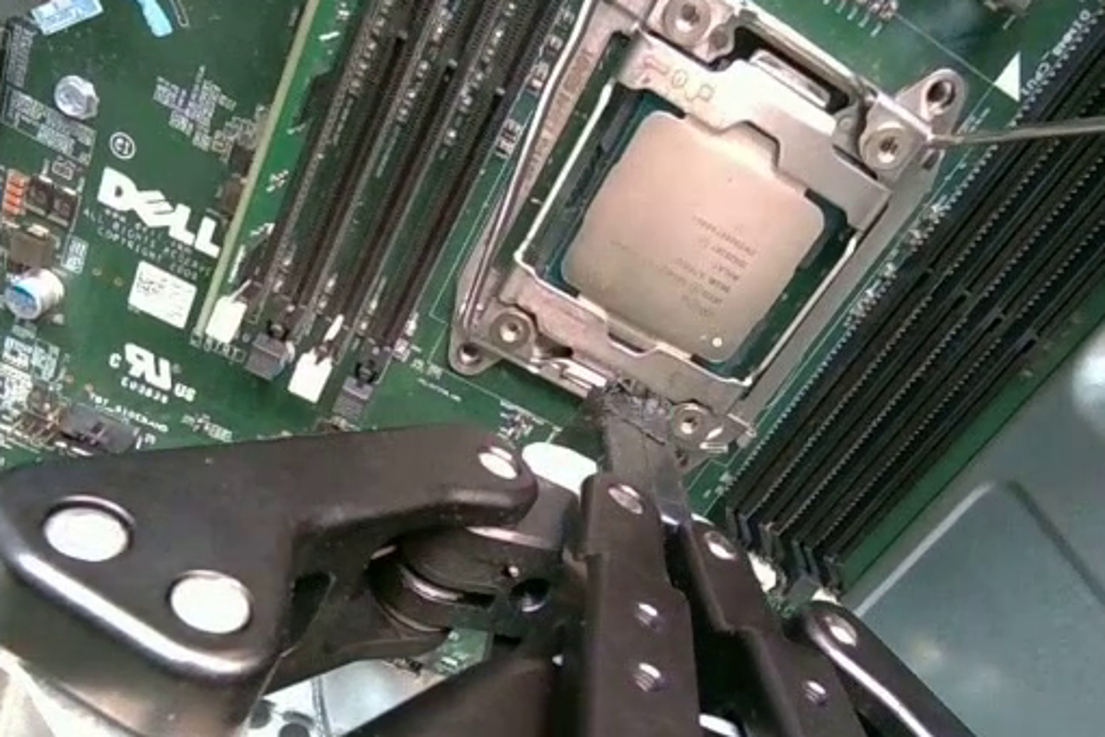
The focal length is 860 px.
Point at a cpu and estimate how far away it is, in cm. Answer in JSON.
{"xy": [694, 252], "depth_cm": 17.3}
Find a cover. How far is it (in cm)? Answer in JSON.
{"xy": [516, 252], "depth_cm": 17.7}
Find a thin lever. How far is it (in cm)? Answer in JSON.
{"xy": [1093, 126], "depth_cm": 13.0}
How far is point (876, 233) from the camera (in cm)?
17.7
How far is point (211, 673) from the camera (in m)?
0.065
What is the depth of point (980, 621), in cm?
18.7
